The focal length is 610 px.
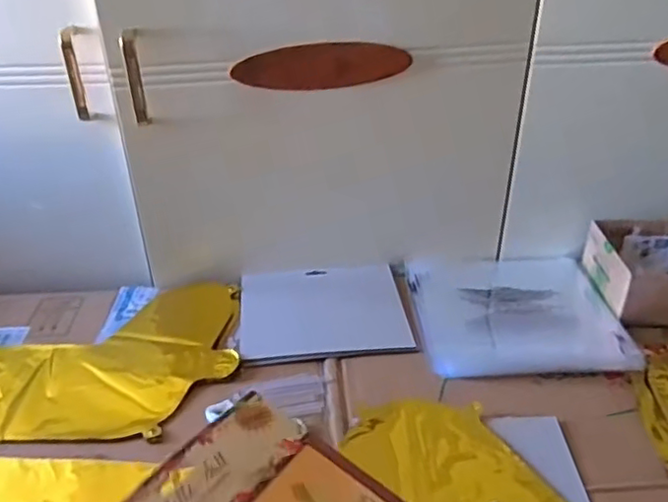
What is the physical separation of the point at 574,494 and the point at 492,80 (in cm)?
45.1

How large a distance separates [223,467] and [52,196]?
0.79m

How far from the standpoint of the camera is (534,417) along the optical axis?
613 mm

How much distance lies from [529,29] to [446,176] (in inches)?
7.82

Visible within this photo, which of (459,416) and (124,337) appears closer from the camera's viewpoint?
(459,416)

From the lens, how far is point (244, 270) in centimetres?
81.5

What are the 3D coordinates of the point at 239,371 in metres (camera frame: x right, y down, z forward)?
(-0.102, 0.130, 0.663)

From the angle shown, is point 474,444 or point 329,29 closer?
point 474,444

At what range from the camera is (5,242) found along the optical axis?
99.6cm

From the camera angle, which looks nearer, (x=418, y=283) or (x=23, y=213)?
(x=418, y=283)

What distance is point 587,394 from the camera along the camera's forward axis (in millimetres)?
648

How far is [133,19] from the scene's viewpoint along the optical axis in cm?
65.5

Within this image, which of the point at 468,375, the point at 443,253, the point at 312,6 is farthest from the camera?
the point at 443,253

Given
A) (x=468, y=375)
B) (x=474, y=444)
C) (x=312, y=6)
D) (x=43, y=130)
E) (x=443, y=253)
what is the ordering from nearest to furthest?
(x=474, y=444)
(x=468, y=375)
(x=312, y=6)
(x=443, y=253)
(x=43, y=130)

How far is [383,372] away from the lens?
0.67 metres

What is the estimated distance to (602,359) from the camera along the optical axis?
676 millimetres

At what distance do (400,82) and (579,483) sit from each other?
1.559 feet

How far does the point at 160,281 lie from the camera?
0.79 meters

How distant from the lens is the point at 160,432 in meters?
0.59

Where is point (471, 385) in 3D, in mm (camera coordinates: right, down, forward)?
(145, 142, 663)

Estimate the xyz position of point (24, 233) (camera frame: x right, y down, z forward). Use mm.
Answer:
(-522, -30, 1004)

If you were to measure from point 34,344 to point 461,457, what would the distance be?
48.6 cm

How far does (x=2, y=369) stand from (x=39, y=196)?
16.49 inches
